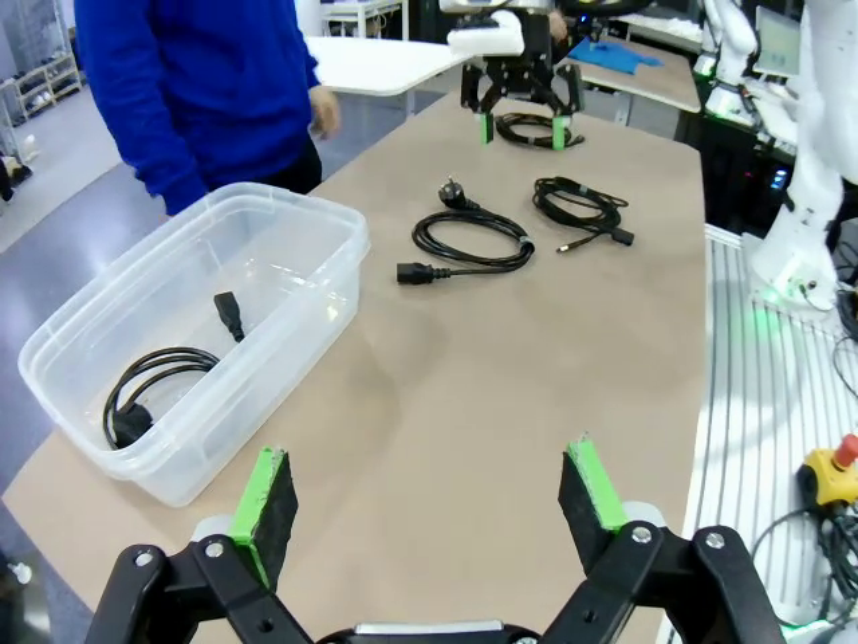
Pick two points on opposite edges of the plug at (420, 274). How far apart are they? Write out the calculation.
Actual size ≈ 6.4 cm
Endpoints: (397, 274), (451, 274)
Size in pixels = 451 − 397 = 54 px
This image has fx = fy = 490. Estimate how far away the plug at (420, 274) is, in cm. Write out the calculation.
Depth = focal length × actual size / size in pixels = 490 × 6.4 / 54 = 58.1 cm
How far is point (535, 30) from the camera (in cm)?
45.1
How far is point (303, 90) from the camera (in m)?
0.801
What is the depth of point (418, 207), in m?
0.688
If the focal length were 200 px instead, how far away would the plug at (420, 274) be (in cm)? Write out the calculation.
Depth = focal length × actual size / size in pixels = 200 × 6.4 / 54 = 23.7 cm
